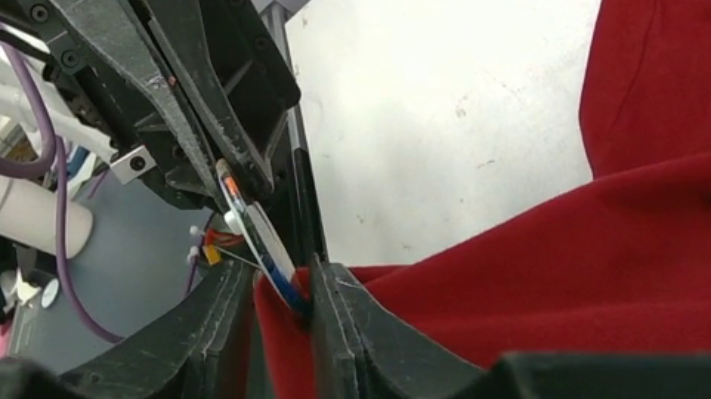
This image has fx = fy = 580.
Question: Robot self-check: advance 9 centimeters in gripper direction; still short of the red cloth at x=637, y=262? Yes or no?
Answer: No.

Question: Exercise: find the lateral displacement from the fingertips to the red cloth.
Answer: About 15.6 centimeters right.

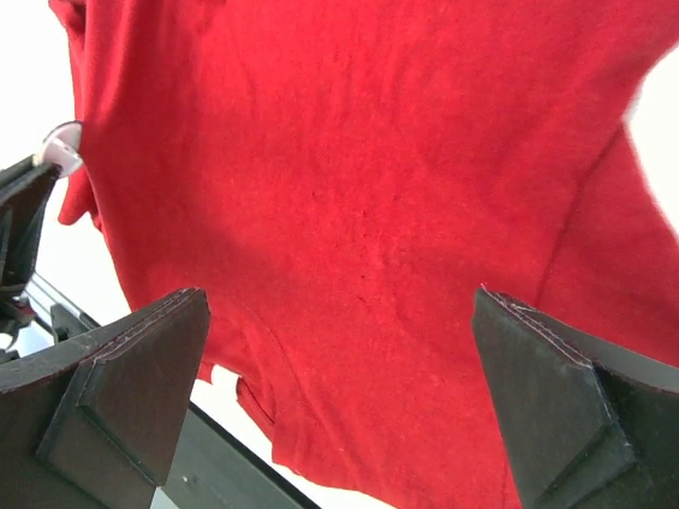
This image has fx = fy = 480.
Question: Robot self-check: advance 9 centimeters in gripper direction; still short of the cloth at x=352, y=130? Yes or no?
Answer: Yes.

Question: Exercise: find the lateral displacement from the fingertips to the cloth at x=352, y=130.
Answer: About 0.9 centimeters right.

